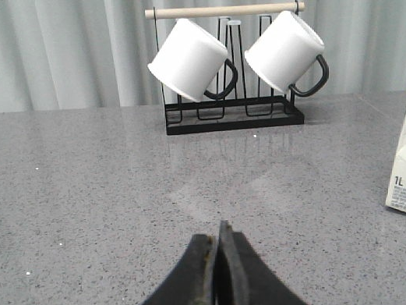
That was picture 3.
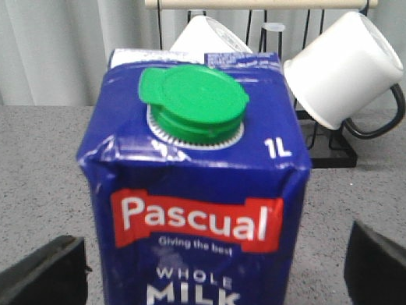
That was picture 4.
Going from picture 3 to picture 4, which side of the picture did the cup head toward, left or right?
Right
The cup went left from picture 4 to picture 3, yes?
Yes
